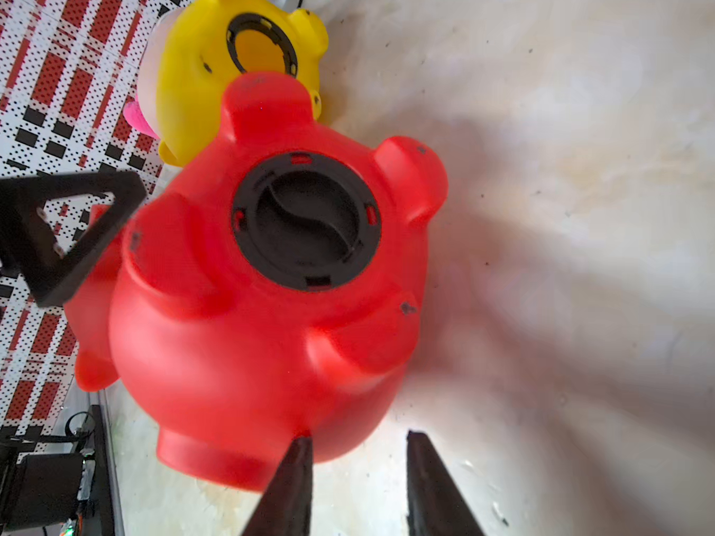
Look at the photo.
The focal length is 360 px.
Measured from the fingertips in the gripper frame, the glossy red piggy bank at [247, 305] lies 3 cm left, 4 cm up and 1 cm forward.
